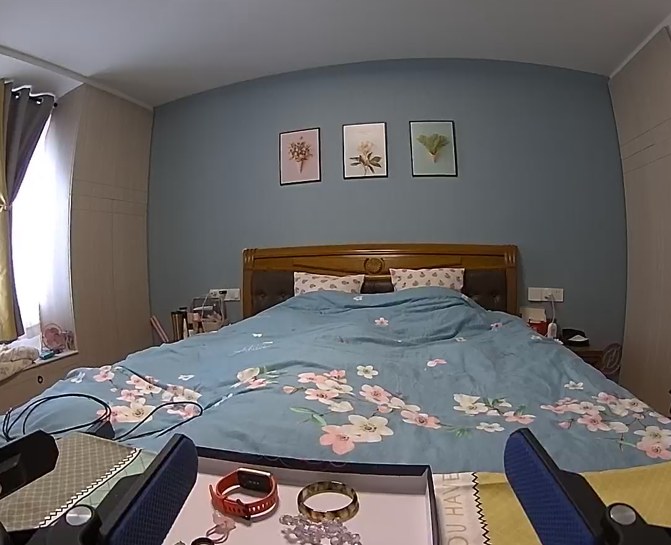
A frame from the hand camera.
### From the camera, how far is the spot at 347,259? Measure in cm. Leave out the unit.
245

### How far is the spot at 358,495 from where the picture was taken? Measure in cm. Leave out the unit.
35

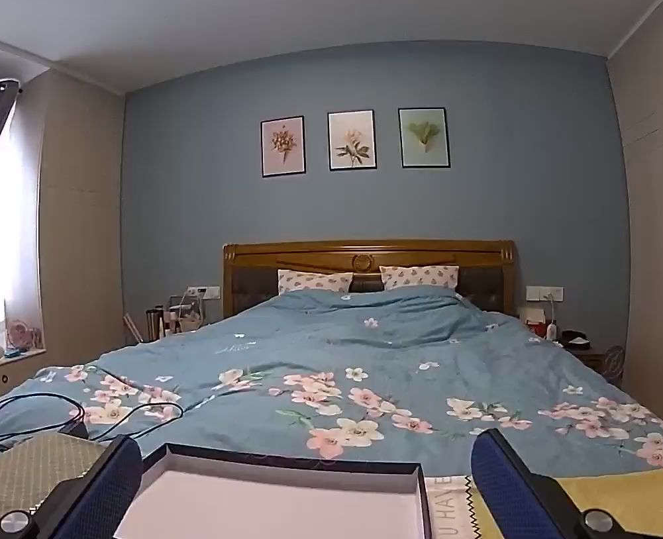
### From the camera, how far is the spot at 491,32? Measure in cm. Leave out the unit.
220

### How far is the spot at 207,212 from where the picture was taken? Measure in cm. Leave out the unit.
274

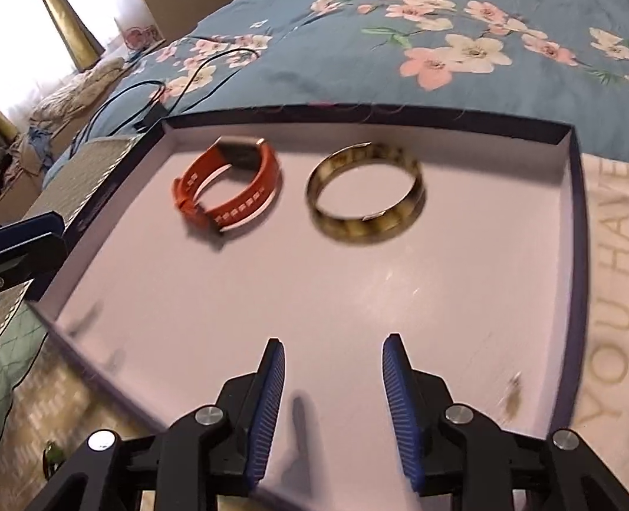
### From the camera, how far is the spot at 359,165? Measure in cm. Leave out the unit.
20

### How far is the spot at 174,83 from where the picture was taken? Measure in cm. Leave out the unit.
71

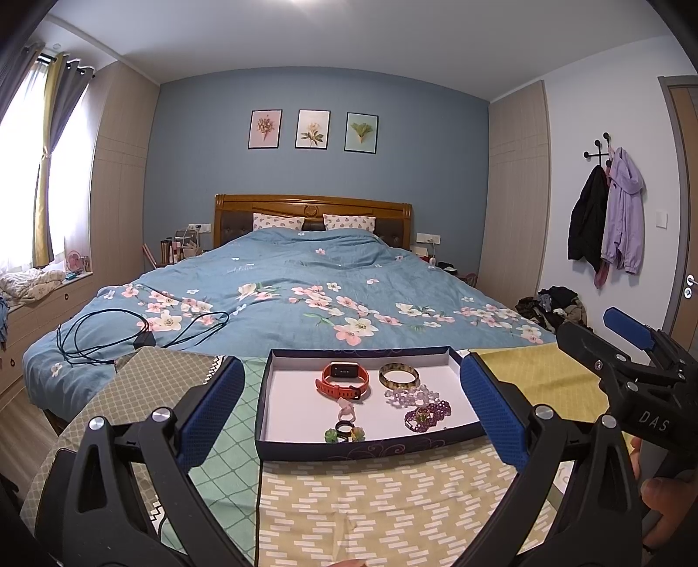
### From the camera, how far is the spot at 473,168? Measure in cm. Leave out the unit.
243

### How far is the spot at 574,314 from where the picture was taken? Measure in cm. Leave out the unit.
128

